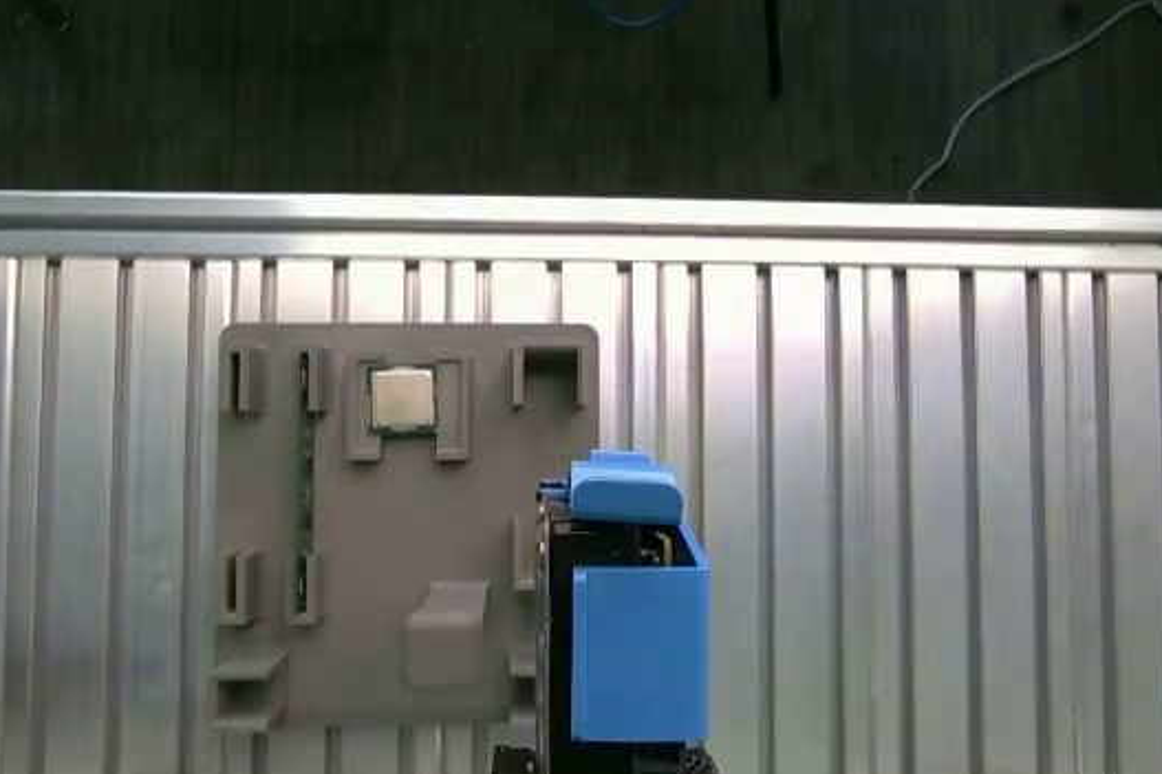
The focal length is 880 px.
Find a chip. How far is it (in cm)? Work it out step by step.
Location: (402, 400)
Endpoints: (403, 367), (403, 433)
Size in the image = 433 - 367 = 66 px
True size ~ 3.5 cm
Depth = focal length * true size / size in the image = 880 * 3.5 / 66 = 46.7 cm
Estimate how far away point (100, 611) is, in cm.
47.0
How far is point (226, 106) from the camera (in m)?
1.32
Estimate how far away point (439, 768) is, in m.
0.47
